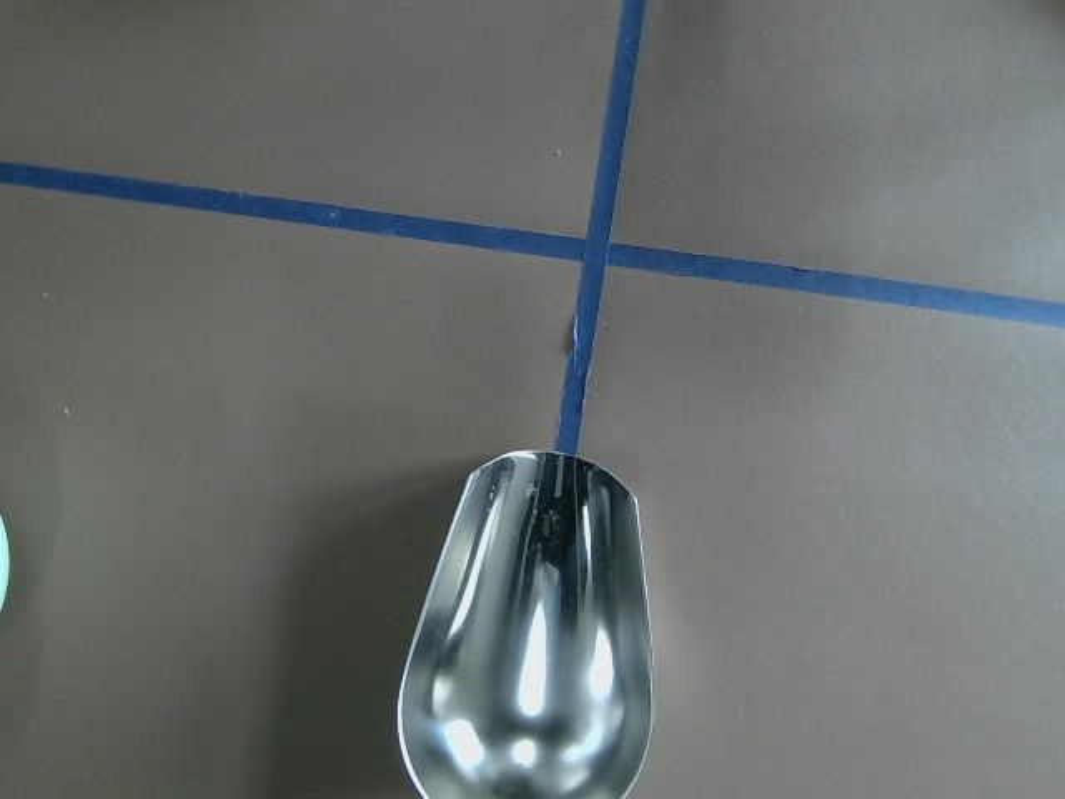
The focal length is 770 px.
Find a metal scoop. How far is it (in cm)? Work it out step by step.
Position in the image: (526, 699)
Endpoints: (418, 625), (648, 625)
Apparent size = 648 - 418 = 230 px
Real size: about 9.4 cm
Depth = focal length * real size / apparent size = 770 * 9.4 / 230 = 31.5 cm
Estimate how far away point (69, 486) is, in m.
0.348
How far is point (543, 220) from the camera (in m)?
0.339
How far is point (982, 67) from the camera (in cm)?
33.0
